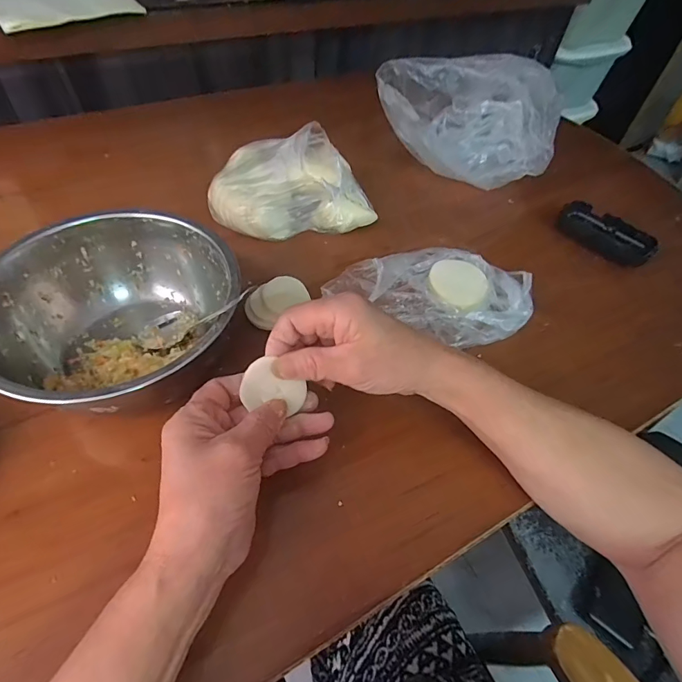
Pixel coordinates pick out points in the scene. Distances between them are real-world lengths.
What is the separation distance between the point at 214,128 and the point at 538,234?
0.718m

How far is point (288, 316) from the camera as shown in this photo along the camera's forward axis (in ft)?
0.969

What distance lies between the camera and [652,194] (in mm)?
618

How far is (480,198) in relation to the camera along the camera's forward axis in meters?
0.570

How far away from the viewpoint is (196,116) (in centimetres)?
88.7

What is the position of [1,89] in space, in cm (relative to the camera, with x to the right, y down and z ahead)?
(-52.3, -38.7, 65.2)

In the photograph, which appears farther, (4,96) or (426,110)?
(4,96)

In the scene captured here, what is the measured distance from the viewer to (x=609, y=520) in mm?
288

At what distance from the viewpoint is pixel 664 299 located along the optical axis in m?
0.474

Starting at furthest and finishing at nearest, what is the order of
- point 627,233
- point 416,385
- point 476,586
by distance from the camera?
point 476,586 → point 627,233 → point 416,385

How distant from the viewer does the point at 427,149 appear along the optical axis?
1.729 ft

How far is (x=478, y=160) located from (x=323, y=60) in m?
0.489

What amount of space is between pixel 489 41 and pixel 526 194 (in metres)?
0.674

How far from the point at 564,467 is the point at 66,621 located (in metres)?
0.336

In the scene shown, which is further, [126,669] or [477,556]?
[477,556]

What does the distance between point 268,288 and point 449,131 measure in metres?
0.389

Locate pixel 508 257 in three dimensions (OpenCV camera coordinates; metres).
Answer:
(0.215, -0.107, 0.543)

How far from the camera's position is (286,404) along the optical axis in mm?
295

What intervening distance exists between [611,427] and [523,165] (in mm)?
415

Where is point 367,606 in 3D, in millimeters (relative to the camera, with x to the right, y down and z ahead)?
(18, 175, 279)

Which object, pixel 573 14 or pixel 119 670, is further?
pixel 573 14

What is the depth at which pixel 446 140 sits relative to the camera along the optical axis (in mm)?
584

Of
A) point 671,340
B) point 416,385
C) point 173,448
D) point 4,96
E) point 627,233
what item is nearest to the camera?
point 173,448
